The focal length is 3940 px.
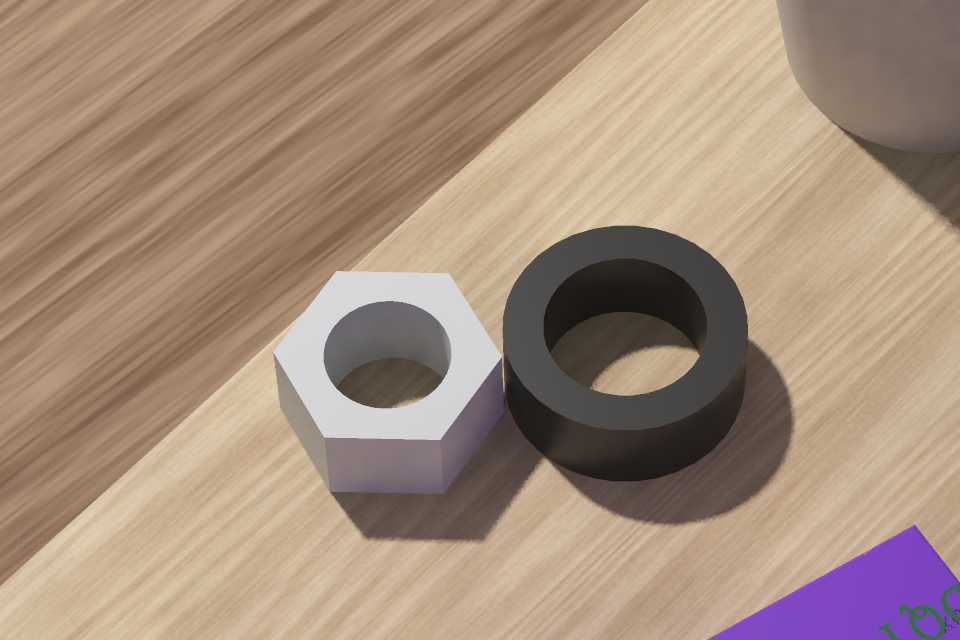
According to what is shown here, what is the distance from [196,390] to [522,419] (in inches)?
2.61

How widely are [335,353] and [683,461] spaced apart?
0.07 m

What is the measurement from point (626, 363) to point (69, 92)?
0.442 ft

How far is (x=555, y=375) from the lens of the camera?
2.497ft

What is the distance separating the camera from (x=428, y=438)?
0.75 meters

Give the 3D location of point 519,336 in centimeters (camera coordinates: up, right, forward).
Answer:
(-0.3, 0.8, 76.6)

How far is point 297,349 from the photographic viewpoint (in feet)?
2.51

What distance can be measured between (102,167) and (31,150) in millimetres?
16

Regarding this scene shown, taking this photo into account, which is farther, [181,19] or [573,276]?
[181,19]

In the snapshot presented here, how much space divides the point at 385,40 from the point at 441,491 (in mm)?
113

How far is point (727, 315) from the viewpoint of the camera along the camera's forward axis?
76.8 centimetres

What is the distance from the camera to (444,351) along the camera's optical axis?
0.77m

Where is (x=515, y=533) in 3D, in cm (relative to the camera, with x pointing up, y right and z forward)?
(-4.1, 0.7, 76.4)

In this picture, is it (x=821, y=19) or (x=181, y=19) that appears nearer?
(x=821, y=19)

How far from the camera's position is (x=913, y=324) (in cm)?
78.8

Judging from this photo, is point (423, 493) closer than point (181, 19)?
Yes

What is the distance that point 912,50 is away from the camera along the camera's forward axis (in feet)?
2.54

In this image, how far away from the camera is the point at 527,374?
761 millimetres

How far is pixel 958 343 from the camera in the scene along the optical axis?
2.577 feet

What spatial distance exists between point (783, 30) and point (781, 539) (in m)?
0.11

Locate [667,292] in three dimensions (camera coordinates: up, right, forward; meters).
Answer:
(0.005, 0.037, 0.781)
